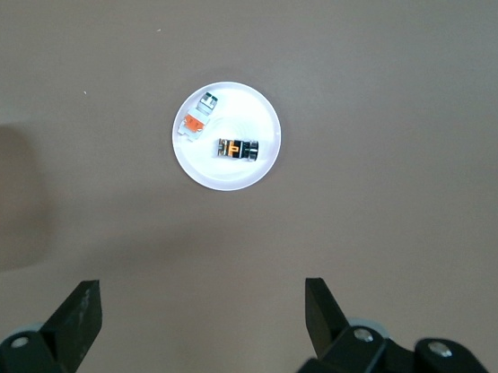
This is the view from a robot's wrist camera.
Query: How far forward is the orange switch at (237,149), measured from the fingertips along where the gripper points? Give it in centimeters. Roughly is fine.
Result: 42 centimeters
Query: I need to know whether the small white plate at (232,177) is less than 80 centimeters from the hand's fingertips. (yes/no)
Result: yes
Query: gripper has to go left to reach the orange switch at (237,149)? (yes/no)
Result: no
